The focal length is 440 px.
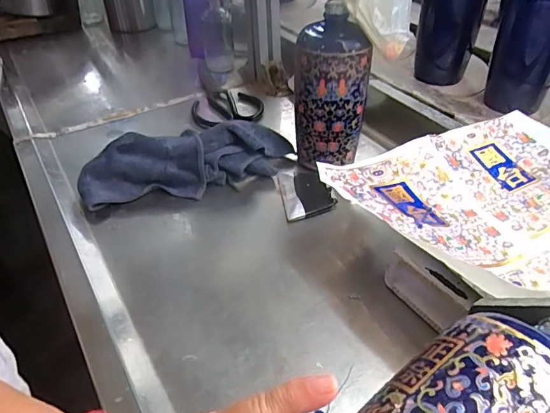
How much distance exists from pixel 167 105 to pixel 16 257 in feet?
3.338

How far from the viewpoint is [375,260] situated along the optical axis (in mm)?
454

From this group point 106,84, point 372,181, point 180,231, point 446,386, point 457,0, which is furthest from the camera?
point 106,84

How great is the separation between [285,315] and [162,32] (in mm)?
755

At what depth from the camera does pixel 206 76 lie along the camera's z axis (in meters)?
0.780

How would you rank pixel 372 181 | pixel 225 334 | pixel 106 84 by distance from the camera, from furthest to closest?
pixel 106 84
pixel 372 181
pixel 225 334

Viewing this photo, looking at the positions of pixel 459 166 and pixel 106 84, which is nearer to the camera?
pixel 459 166

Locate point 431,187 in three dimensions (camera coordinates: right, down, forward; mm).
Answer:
(153, -19, 428)

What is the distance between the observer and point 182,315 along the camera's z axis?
38.9 cm

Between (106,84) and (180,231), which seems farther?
(106,84)

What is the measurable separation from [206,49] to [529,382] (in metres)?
0.771

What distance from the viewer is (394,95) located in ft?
2.055

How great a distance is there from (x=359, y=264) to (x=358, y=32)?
24.2 centimetres

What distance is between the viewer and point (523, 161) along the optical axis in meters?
0.477

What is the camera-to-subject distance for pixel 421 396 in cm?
19.6

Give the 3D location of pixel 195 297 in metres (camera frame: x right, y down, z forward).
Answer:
(-0.074, 0.084, 0.404)

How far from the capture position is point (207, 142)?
1.681 ft

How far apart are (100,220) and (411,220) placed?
336mm

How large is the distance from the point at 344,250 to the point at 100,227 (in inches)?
10.56

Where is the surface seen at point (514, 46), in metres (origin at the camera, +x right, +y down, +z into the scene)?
(0.310, -0.207, 0.567)

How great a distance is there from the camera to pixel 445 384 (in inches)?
7.70

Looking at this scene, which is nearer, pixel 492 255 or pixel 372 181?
pixel 492 255

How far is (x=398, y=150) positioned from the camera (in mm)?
446
